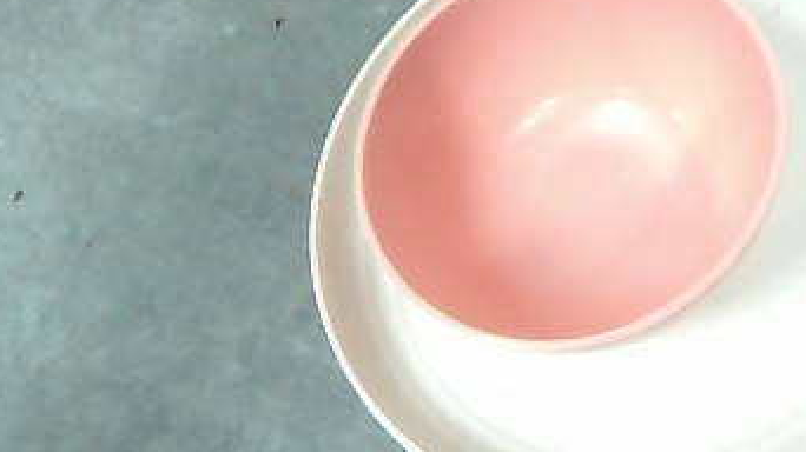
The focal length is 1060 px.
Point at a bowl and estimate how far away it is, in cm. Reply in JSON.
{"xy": [573, 135], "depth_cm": 35.4}
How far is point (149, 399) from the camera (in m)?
0.367
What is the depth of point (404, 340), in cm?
33.9
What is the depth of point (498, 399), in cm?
32.8
